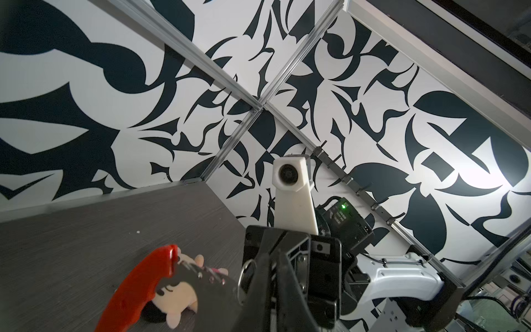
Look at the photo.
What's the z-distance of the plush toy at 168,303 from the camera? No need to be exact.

About 333 millimeters

